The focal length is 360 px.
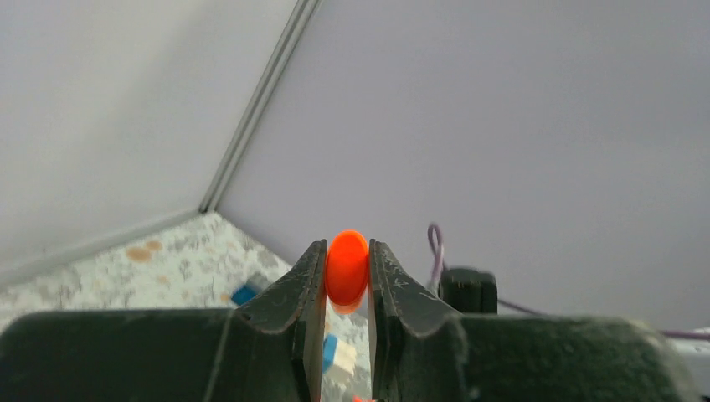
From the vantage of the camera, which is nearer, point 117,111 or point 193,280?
point 117,111

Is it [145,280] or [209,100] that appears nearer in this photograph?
[145,280]

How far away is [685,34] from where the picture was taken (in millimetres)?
599

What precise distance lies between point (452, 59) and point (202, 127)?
0.495m

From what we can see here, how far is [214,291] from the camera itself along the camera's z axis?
0.637 metres

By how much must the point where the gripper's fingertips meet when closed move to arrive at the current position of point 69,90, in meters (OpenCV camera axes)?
(-0.324, -0.149, 0.254)

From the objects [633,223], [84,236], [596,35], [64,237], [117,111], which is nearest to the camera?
[117,111]

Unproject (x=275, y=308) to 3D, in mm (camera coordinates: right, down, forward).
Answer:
(-18, 23, 79)

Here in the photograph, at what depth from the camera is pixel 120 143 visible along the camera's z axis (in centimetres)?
51.7

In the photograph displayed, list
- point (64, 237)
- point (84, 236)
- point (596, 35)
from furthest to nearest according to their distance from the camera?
point (596, 35)
point (84, 236)
point (64, 237)

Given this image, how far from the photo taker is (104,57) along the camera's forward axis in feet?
1.373

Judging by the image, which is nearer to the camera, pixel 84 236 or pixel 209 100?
pixel 84 236

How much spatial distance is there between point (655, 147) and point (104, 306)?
36.84 inches

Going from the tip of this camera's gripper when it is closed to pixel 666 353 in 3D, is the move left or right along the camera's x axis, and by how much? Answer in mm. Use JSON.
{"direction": "right", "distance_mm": 31}

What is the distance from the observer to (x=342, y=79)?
0.747 metres

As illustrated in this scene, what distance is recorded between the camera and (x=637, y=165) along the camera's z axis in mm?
654

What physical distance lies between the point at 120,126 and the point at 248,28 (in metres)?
0.274

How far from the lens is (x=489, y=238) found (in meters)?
0.745

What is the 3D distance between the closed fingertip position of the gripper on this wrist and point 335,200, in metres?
0.657

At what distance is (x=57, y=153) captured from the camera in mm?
436

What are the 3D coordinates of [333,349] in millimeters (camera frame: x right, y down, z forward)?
(-40, 250, 619)

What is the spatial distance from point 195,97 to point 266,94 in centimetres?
19.4

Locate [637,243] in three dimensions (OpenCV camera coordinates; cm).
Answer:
(53.5, 7.3, 67.9)

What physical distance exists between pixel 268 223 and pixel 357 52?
0.430m

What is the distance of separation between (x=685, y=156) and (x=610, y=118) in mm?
142

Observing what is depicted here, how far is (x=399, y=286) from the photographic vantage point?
3.67 inches

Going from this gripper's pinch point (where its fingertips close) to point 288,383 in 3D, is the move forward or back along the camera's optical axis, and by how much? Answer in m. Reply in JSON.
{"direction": "back", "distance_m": 0.093}
